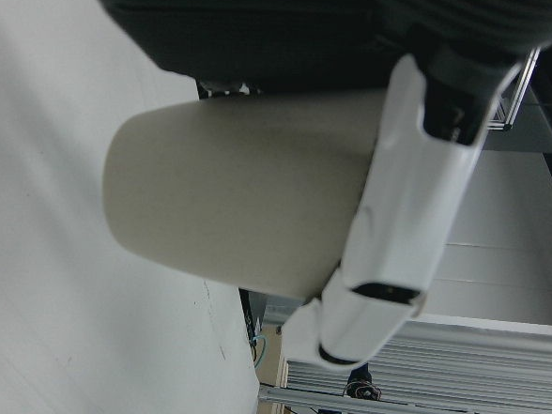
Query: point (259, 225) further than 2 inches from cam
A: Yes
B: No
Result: A: Yes
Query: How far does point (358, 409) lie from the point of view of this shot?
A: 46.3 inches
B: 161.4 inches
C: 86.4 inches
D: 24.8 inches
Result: A: 46.3 inches
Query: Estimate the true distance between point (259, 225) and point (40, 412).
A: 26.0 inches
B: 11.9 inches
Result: B: 11.9 inches
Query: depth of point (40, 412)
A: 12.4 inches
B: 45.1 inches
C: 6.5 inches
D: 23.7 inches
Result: A: 12.4 inches
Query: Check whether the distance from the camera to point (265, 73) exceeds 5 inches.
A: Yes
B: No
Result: B: No
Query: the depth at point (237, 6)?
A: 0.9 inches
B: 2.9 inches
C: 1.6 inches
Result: B: 2.9 inches
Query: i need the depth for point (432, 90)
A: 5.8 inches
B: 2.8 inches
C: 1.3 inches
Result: B: 2.8 inches
